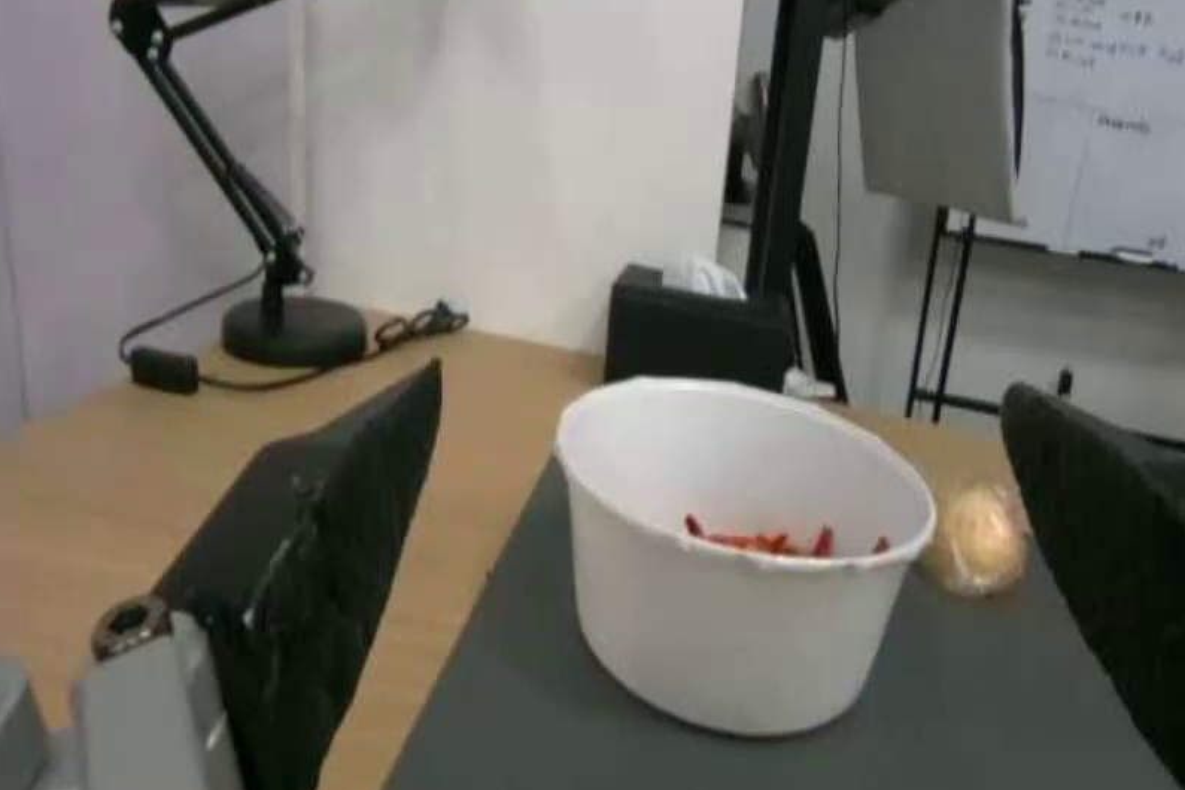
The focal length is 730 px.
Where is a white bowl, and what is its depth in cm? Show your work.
Location: (740, 641)
Edge pixels: (568, 479), (886, 625)
Size in pixels = sqrt((886 - 568)**2 + (625 - 479)**2) = 350 px
Actual size ~ 18.1 cm
Depth = focal length * actual size / size in pixels = 730 * 18.1 / 350 = 37.8 cm
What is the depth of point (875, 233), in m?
3.071
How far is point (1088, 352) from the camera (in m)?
3.092
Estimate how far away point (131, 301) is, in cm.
95.0
